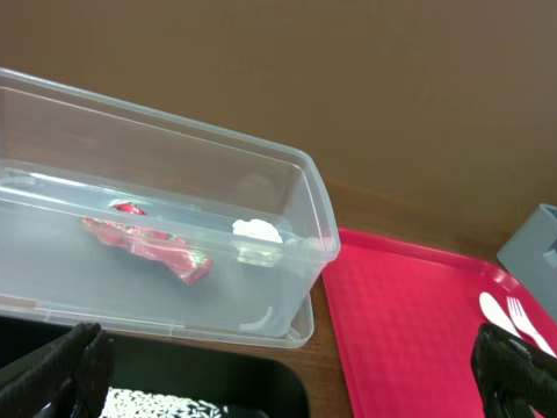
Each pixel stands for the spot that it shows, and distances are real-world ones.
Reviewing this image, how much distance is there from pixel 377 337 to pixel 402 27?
0.423 m

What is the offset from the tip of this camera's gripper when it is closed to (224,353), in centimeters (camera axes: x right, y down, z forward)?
(-3.7, 5.7, 14.2)

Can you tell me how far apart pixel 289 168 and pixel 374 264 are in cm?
15.7

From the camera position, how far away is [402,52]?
1.770ft

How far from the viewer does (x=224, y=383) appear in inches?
9.71

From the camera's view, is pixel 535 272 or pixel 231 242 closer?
pixel 231 242

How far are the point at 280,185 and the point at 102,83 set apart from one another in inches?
12.61

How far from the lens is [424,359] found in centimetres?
34.1

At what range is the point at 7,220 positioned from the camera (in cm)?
22.0

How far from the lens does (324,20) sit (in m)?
0.512

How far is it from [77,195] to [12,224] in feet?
0.560

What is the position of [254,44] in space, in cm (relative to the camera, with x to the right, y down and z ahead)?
(-3.3, -22.8, 52.5)

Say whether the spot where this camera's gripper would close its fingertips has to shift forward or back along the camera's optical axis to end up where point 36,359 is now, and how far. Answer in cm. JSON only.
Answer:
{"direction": "back", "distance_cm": 2.1}

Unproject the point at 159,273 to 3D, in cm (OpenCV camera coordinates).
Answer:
(-7.9, 4.3, 25.4)

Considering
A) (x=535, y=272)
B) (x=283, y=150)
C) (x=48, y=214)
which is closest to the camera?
(x=48, y=214)

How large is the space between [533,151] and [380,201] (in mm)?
287

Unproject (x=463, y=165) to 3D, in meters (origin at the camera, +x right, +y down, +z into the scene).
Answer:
(0.321, -0.075, 0.639)

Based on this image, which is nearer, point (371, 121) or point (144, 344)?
point (144, 344)

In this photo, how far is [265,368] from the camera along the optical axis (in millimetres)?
244

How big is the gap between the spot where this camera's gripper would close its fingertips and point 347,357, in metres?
0.247

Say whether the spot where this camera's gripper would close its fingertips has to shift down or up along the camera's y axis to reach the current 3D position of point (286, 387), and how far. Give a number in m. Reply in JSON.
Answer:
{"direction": "down", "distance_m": 0.080}

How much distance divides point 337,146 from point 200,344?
41.1cm

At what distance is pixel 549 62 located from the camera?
1.825 ft

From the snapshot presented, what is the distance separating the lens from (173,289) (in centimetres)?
26.5

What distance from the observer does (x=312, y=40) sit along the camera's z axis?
52.5 cm

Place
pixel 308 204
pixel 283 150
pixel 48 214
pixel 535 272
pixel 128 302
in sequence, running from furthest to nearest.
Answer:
1. pixel 535 272
2. pixel 283 150
3. pixel 308 204
4. pixel 128 302
5. pixel 48 214
